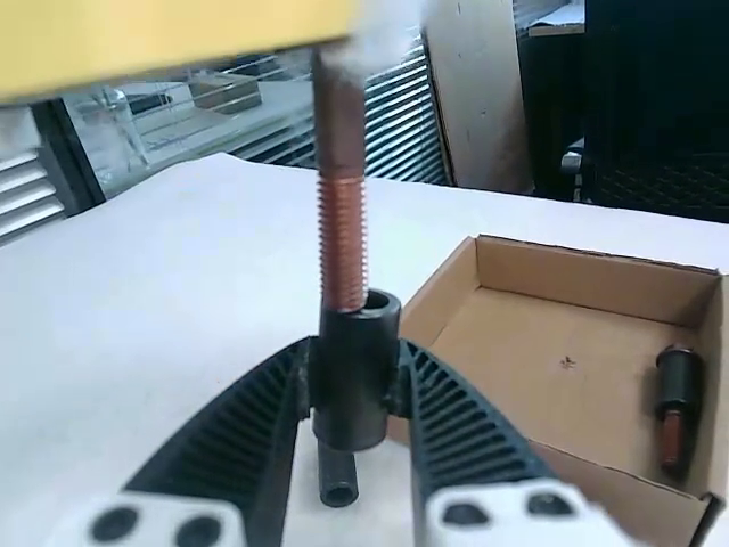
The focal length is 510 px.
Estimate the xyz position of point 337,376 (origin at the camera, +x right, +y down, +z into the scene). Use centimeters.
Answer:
(-0.9, 2.5, 12.3)

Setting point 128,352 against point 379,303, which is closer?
point 379,303

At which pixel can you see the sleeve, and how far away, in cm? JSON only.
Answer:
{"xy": [355, 359], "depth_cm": 12.0}

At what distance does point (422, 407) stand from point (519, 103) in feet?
4.687

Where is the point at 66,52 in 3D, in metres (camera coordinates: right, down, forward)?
(-0.044, -0.031, 0.073)

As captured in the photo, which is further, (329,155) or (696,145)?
(696,145)

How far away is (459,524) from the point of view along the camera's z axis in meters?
0.073

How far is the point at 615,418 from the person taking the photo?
0.262m

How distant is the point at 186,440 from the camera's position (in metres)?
0.092

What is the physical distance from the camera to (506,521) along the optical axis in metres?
0.073

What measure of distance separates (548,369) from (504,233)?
0.605 ft

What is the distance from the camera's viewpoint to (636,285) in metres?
0.308

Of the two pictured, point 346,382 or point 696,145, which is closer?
point 346,382

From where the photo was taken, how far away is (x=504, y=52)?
4.187ft

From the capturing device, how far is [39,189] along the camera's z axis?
0.638 meters

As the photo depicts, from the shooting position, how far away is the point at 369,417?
129mm

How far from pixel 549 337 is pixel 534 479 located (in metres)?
0.253

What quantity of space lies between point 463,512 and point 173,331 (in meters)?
0.365
